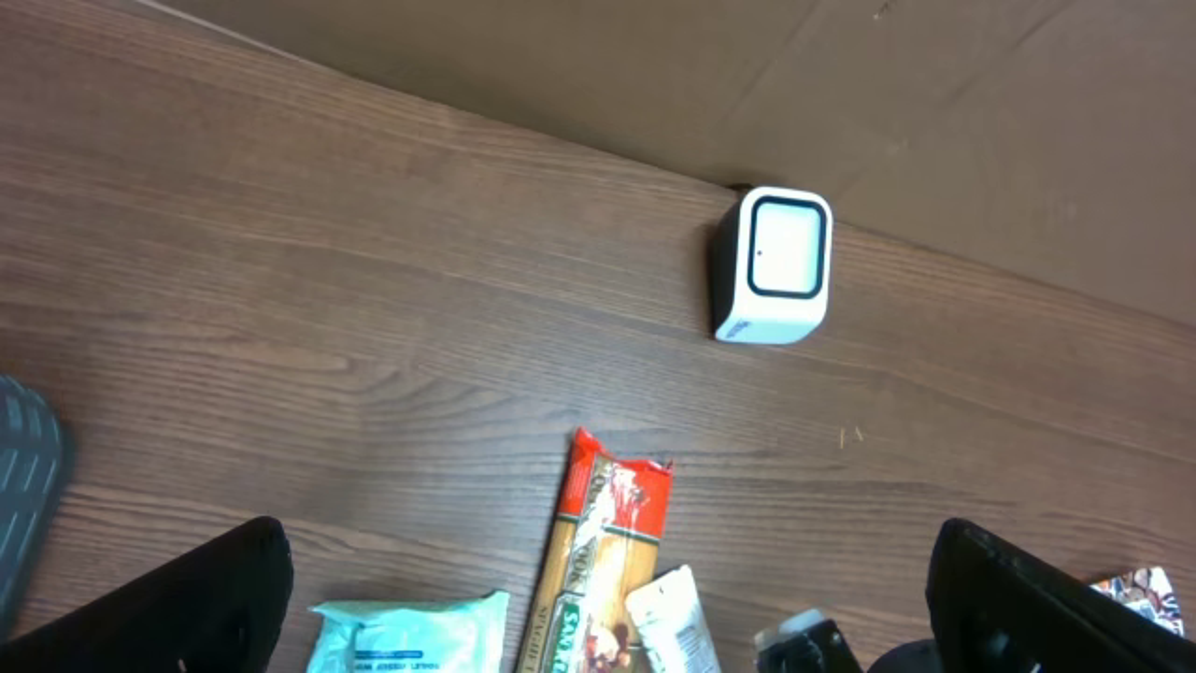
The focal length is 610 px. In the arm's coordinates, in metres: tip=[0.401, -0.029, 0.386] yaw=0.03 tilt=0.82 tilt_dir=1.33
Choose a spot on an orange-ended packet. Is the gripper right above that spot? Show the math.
Orange-ended packet: pixel (608, 529)
Where the gripper would land: (453, 542)
Error right in the picture ~ 0.109 m
Error up in the picture ~ 0.010 m
Picture right, in the arm's axes = (cos(yaw), sin(yaw)) = (cos(0.03), sin(0.03)) = (1.000, 0.030)
Picture up, in the arm's axes = (-sin(yaw), cos(yaw)) = (-0.030, 1.000)
Move = error right * picture right + error up * picture up = 0.109 * (1.000, 0.030) + 0.010 * (-0.030, 1.000) = (0.109, 0.013) m
Goal = tip + move = (0.401, -0.029) + (0.109, 0.013) = (0.510, -0.016) m
Length of the move = sqrt(0.109**2 + 0.013**2) = 0.110 m
Lined up (within 0.02 m)? 0.110 >= 0.02, so no
